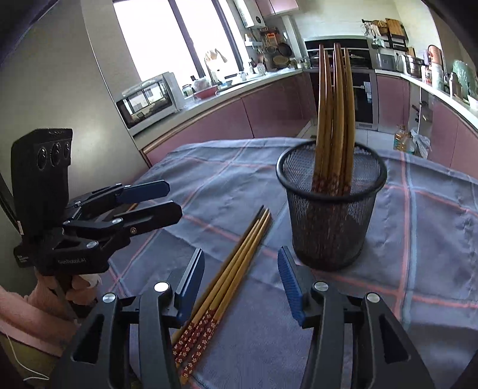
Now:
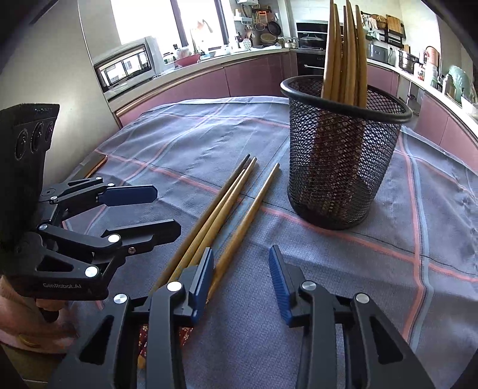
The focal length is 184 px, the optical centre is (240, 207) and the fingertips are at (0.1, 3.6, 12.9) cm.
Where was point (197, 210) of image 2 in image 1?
[221, 255]
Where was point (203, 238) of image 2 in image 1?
[225, 279]
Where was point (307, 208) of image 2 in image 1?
[305, 255]
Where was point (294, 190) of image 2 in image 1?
[295, 240]
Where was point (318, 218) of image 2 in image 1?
[315, 262]
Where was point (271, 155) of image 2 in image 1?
[281, 204]
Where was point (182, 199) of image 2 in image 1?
[209, 245]
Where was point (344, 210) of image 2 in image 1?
[333, 257]
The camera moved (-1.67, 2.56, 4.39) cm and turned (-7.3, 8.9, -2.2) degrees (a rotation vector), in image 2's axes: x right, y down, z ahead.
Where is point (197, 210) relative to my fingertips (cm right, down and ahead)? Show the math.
Same point in image 1: (221, 255)
Lens distortion: too large to triangulate
Depth ~ 16.5 cm
Right of the camera = (x - centre x) * depth / focal length = (197 - 240) * 16.5 / 184 = -3.9 cm
Down from the camera = (y - centre y) * depth / focal length = (210 - 207) * 16.5 / 184 = 0.3 cm
Offset = (right, down, depth) - fingertips = (-3.9, 0.3, 16.5) - (0.1, 3.6, 12.9) = (-4.0, -3.3, 3.6) cm
Between the fingers? no
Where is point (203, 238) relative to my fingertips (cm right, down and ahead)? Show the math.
Same point in image 1: (225, 279)
Lens distortion: too large to triangulate
Depth ~ 13.9 cm
Right of the camera = (x - centre x) * depth / focal length = (203 - 240) * 13.9 / 184 = -2.8 cm
Down from the camera = (y - centre y) * depth / focal length = (238 - 207) * 13.9 / 184 = 2.3 cm
Offset = (right, down, depth) - fingertips = (-2.8, 2.3, 13.9) - (0.1, 3.6, 12.9) = (-2.9, -1.3, 1.0) cm
Between the fingers? maybe
